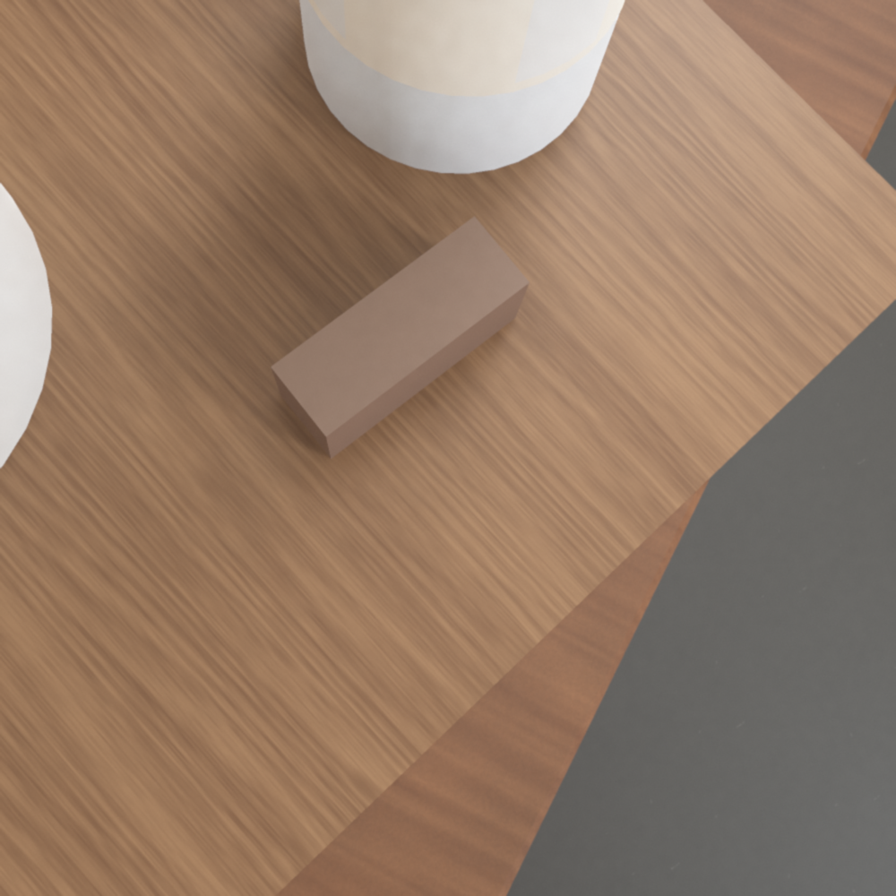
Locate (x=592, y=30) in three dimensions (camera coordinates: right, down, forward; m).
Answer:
(0.030, -0.088, 0.243)

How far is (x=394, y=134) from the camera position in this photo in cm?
27.5

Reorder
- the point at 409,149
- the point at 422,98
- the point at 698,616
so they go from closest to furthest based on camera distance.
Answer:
1. the point at 422,98
2. the point at 409,149
3. the point at 698,616

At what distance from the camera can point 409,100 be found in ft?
0.839

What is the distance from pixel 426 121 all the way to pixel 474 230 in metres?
0.029

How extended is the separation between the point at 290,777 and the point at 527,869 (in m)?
0.964

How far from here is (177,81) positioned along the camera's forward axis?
289 mm

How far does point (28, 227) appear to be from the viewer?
276mm

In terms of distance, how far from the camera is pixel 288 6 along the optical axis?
0.295m

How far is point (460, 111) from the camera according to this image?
25.7 centimetres

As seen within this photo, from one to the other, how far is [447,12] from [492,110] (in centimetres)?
4.1

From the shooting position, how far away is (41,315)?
26.7 cm

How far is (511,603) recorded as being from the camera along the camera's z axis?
27.0cm

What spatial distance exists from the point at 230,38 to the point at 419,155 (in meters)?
0.059

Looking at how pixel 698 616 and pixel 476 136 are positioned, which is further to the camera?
pixel 698 616

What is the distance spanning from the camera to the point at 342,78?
265 millimetres

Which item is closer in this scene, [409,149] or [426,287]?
[426,287]

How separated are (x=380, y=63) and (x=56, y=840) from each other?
0.600ft

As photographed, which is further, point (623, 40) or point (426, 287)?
point (623, 40)

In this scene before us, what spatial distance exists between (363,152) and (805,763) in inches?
41.65

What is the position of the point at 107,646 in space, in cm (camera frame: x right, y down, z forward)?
(-7.7, 4.5, 26.3)

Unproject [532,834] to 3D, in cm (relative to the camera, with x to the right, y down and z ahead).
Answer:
(1.9, 8.8, 26.2)

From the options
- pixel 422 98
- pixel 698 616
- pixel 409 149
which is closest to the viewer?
pixel 422 98
